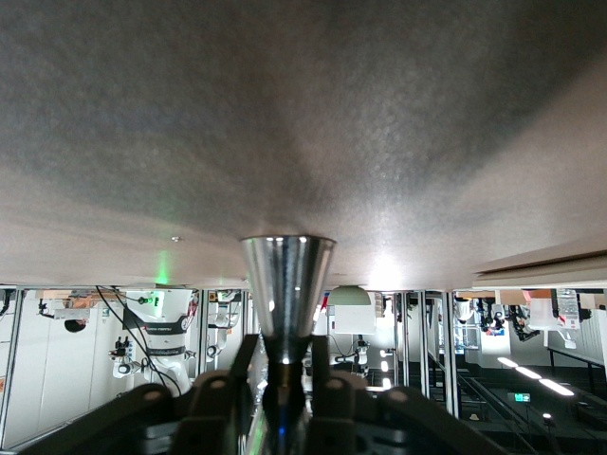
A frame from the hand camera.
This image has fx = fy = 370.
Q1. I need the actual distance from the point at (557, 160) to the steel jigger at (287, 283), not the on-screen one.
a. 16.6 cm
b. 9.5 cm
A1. b

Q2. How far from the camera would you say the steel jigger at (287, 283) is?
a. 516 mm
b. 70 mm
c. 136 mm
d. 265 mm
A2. c

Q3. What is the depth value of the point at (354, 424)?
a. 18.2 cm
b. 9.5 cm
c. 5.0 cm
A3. b

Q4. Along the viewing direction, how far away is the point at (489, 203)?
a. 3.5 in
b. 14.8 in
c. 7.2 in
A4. a

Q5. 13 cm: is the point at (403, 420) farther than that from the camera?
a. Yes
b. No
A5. b

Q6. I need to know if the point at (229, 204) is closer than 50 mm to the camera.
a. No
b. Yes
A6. a

